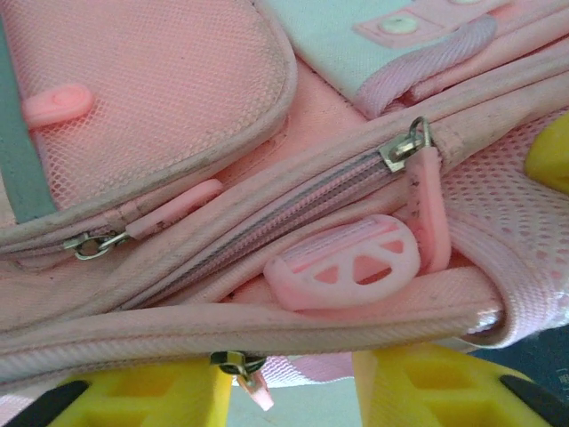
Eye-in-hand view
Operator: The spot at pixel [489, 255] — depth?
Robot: Around 0.073 m.
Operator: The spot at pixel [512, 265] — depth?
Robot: Around 0.070 m.
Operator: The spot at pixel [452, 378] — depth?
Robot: Around 0.069 m.
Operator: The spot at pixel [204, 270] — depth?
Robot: Around 0.082 m.
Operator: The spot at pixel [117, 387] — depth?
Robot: Around 0.063 m.
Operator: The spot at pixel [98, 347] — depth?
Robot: Around 0.064 m.
